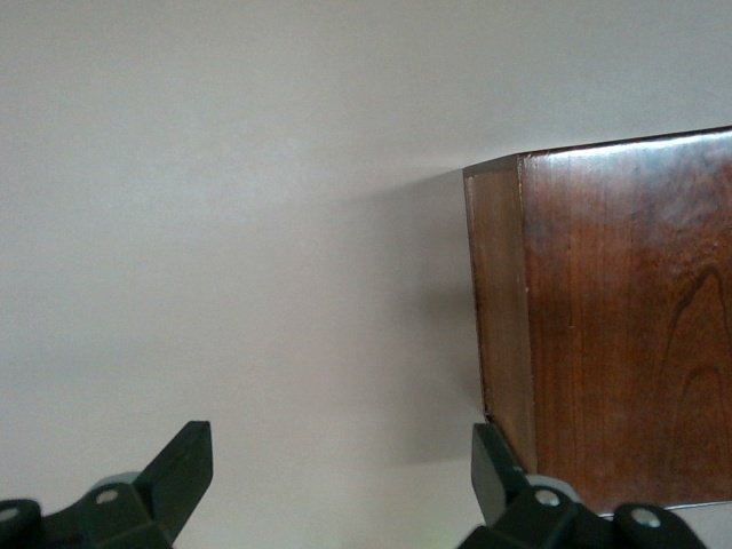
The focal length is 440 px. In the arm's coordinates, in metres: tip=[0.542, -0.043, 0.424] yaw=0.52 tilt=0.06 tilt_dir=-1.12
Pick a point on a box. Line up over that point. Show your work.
Box: at (618, 309)
Where the gripper would land: (363, 278)
Error right in the picture ≈ 0.226 m
Error up in the picture ≈ 0.000 m
Picture right, in the arm's axes = (cos(yaw), sin(yaw)) = (cos(0.52), sin(0.52)) = (0.868, 0.497)
Picture up, in the arm's axes = (-sin(yaw), cos(yaw)) = (-0.497, 0.868)
Move = error right · picture right + error up · picture up = 0.226 · (0.868, 0.497) + 0.000 · (-0.497, 0.868) = (0.196, 0.112) m
Goal = tip + move = (0.542, -0.043) + (0.196, 0.112) = (0.738, 0.069) m
Distance to move = √(0.196² + 0.112²) = 0.226 m
Lined up already (within 0.02 m)? 0.226 ≥ 0.02, so no
